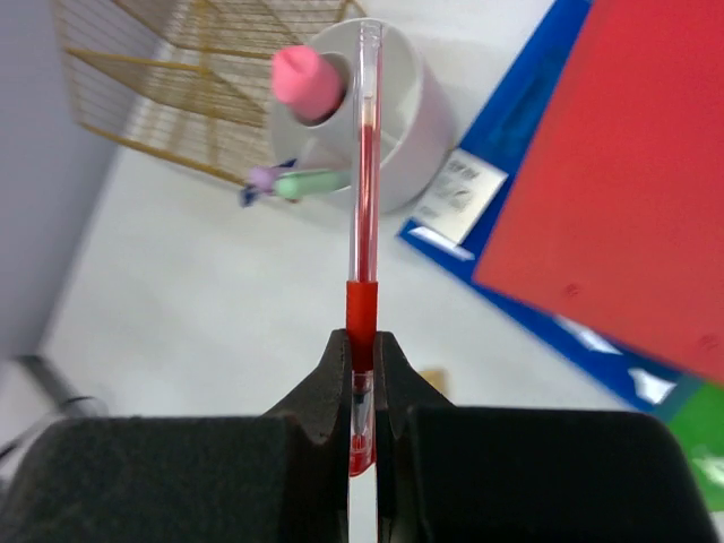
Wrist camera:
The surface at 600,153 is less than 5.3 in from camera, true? No.
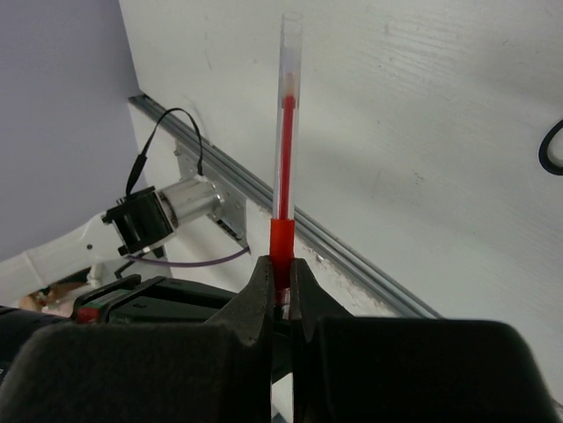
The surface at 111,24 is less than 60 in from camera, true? Yes.
